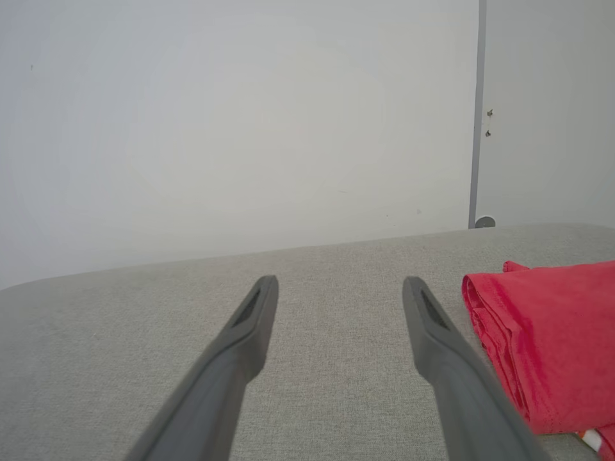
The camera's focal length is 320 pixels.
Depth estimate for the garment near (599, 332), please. 211 millimeters
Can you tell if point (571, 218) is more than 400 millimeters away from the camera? yes
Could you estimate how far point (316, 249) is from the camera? 476 millimeters
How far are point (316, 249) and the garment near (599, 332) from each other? 336 millimeters
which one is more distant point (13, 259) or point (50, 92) point (13, 259)
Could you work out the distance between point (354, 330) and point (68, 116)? 686 millimeters
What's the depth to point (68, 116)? 641 millimeters
